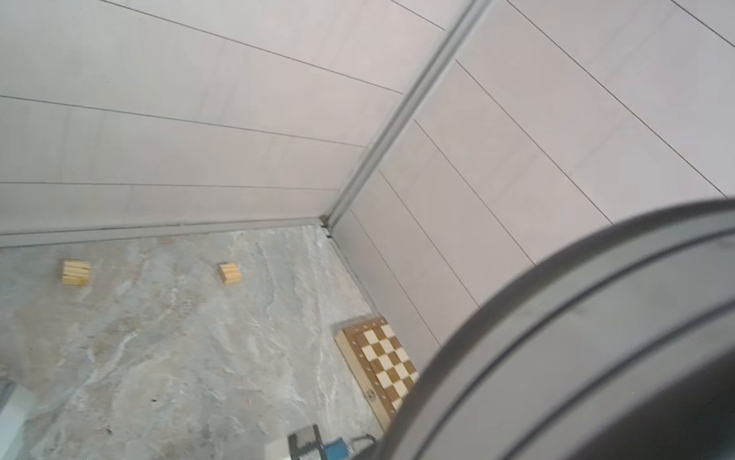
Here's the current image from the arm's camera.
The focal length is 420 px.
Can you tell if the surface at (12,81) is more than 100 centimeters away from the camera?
No.

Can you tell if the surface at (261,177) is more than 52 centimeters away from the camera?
Yes.

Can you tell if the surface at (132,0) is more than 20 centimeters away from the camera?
Yes.

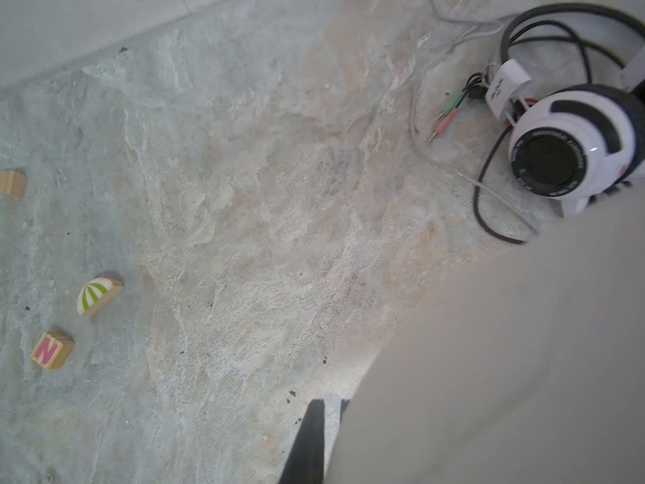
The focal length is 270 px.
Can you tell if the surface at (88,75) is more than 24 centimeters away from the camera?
Yes.

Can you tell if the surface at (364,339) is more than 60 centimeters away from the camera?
No.

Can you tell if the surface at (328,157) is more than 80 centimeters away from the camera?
No.

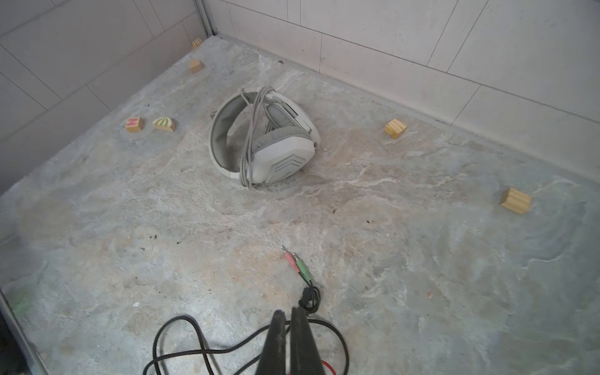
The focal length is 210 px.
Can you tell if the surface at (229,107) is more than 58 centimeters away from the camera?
No.

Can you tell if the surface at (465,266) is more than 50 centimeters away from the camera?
No.

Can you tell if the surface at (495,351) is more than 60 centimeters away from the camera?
No.

